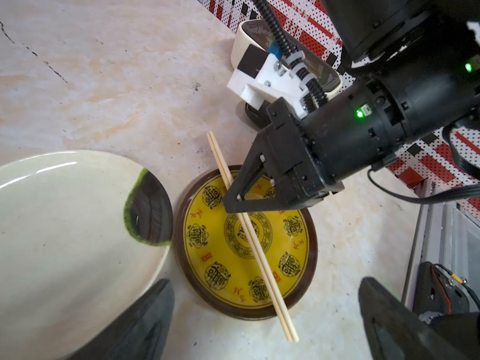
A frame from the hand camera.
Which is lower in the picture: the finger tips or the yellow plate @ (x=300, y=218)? the finger tips
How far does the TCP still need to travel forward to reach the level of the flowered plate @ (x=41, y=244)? about 6 centimeters
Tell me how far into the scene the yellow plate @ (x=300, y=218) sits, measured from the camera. about 26 centimeters
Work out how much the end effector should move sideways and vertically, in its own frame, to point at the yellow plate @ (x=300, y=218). 4 centimeters right, 8 centimeters down
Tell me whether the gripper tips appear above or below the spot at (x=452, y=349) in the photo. above
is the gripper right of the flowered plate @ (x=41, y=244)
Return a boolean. true
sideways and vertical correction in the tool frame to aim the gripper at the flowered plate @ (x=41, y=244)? 17 centimeters left, 3 centimeters down
